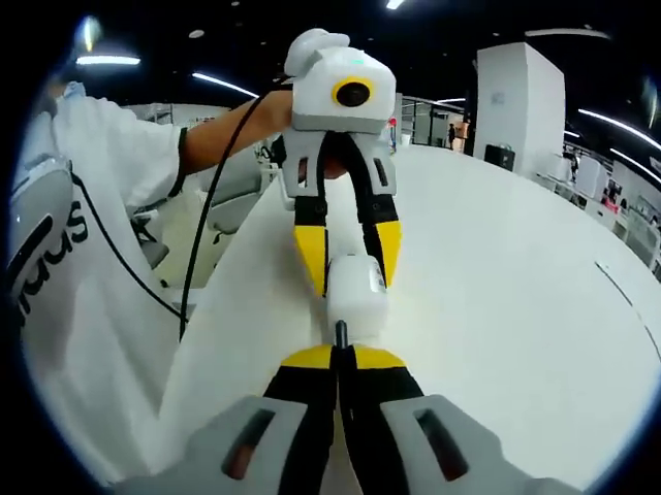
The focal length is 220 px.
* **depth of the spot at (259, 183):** 1.406 m
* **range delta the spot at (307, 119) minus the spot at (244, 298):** -0.029 m
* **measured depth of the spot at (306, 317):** 0.155 m
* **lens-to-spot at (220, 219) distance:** 1.099 m
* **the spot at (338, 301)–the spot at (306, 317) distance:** 0.045 m
